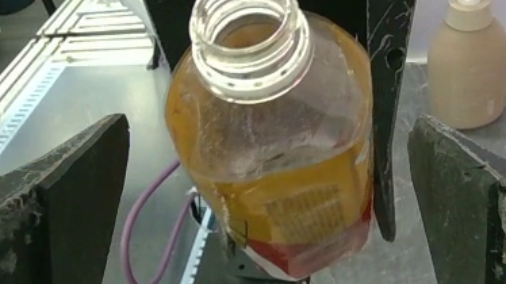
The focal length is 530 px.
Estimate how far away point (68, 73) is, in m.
0.879
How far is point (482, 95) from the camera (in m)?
0.582
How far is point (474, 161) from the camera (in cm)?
10.6
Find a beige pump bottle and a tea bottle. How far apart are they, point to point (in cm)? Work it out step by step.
Beige pump bottle: at (467, 42), depth ≈ 54.5 cm
Tea bottle: at (267, 145), depth ≈ 15.1 cm
Offset in the image plane ≈ 20.6 cm
Depth offset = 54.5 - 15.1 = 39.4 cm
Total distance = √(offset in the image plane² + depth offset²) = √(20.6² + 39.4²) = 44.5 cm
